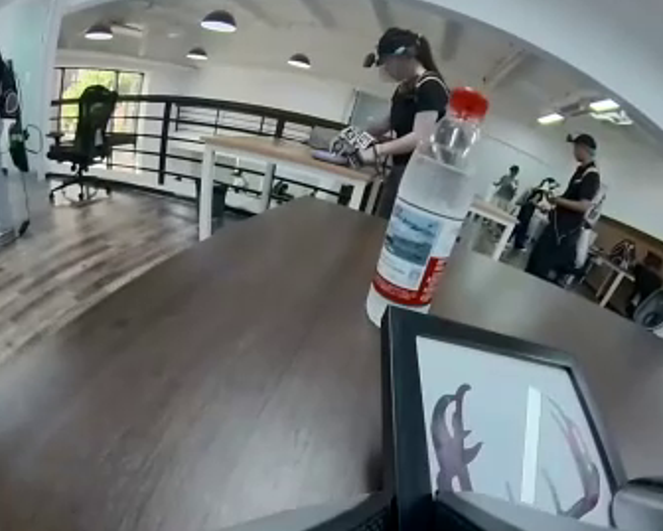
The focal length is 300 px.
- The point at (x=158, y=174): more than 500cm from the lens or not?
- no
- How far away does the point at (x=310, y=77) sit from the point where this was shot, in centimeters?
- ~451.1cm
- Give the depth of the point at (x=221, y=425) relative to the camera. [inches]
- ~6.5in
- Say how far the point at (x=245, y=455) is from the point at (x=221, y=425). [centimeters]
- ~2.6cm
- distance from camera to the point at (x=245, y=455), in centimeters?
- ~15.0cm
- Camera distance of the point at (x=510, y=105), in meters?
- ~4.548m
